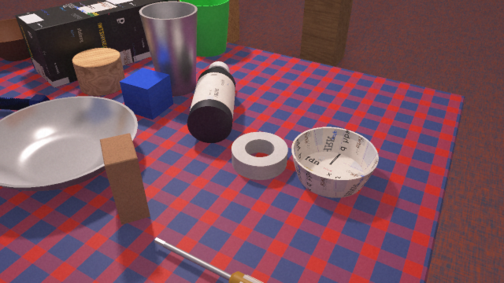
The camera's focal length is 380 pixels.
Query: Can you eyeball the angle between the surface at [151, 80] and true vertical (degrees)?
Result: 89
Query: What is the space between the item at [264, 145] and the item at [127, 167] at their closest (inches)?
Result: 4
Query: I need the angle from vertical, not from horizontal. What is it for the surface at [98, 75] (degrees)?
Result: 0
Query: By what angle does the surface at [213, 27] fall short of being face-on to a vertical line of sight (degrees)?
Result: 84
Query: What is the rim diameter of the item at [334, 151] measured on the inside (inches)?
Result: 3
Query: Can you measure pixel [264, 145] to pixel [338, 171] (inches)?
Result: 3
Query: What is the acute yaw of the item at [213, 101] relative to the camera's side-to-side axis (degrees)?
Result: 90
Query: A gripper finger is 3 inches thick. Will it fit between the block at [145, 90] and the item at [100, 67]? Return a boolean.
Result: False
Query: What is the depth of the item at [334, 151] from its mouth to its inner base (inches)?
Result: 1
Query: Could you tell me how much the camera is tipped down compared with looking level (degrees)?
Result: 37
